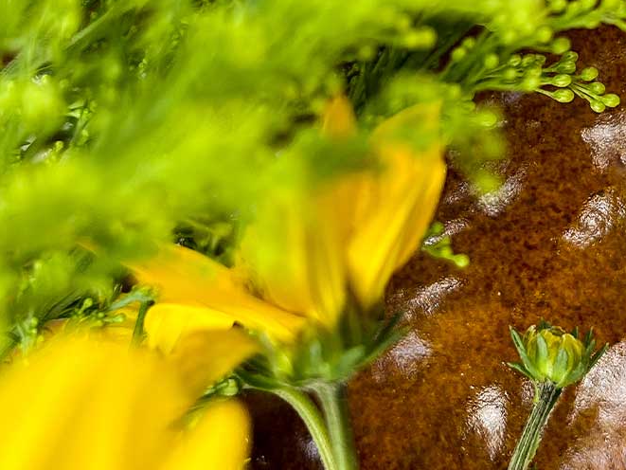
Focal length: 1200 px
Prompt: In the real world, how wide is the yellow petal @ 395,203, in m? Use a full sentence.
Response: The true width of the yellow petal @ 395,203 is 0.01 metres.

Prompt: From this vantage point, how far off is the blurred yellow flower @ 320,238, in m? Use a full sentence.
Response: Relative to the camera, the blurred yellow flower @ 320,238 sits at a depth of 0.14 metres.

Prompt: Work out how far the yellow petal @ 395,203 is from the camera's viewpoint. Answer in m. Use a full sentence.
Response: From the lens, the yellow petal @ 395,203 is about 0.14 metres away.

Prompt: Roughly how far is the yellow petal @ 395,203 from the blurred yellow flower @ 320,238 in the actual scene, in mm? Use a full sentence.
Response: As the crow flies, the yellow petal @ 395,203 to the blurred yellow flower @ 320,238 is 10 millimetres.

